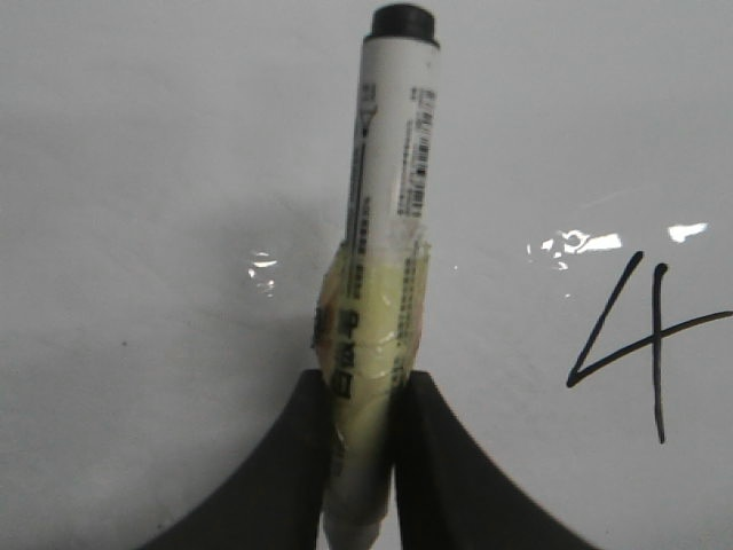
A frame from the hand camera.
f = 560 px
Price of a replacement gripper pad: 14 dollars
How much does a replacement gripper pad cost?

A replacement gripper pad costs 14 dollars.

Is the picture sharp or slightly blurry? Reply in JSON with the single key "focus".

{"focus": "slightly blurry"}

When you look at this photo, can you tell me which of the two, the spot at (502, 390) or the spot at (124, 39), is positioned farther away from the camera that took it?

the spot at (502, 390)

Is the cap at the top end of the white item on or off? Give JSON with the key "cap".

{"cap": "on"}

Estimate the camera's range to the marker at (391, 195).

~9.9 centimetres

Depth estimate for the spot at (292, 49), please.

~16.5 centimetres

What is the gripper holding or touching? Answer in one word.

Marker

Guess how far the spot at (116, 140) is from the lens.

~15.2 centimetres

